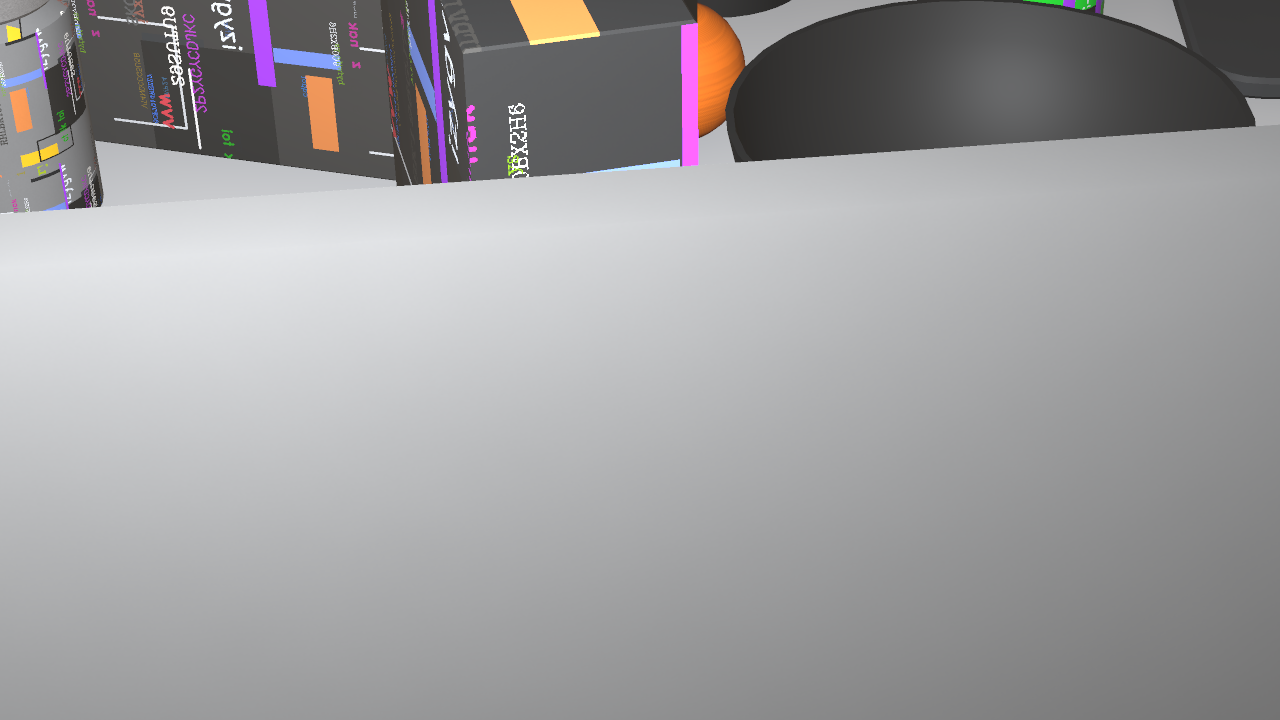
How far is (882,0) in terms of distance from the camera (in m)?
1.093

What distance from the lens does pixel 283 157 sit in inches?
38.37

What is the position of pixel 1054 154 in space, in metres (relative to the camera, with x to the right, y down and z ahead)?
(0.083, -0.041, 0.480)

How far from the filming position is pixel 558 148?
62.2 cm

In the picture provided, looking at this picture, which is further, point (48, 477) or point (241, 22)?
point (241, 22)

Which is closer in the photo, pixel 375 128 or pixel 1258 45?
pixel 375 128

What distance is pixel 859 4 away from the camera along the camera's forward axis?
3.576 feet

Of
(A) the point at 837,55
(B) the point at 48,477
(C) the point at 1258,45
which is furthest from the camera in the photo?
(C) the point at 1258,45

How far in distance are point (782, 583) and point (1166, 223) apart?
11.4cm

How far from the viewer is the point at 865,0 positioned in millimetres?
1093

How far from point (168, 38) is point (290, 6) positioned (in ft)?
0.193

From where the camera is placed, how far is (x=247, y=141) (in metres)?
0.975

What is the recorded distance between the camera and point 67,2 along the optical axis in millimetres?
896

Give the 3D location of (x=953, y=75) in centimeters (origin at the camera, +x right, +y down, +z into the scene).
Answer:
(12.4, -11.2, 94.2)

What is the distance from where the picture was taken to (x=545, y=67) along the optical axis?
608 mm

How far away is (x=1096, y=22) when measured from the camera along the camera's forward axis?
0.921 meters

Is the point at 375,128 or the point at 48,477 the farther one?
the point at 375,128

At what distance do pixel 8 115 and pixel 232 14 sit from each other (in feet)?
0.340

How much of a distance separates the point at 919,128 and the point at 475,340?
1.633 ft

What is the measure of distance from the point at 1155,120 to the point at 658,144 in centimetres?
34.1

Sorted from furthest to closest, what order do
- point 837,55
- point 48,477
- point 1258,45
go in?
point 1258,45 > point 837,55 > point 48,477

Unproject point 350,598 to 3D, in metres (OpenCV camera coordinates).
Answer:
(-0.061, 0.051, 0.506)

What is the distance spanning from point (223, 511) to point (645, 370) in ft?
0.301
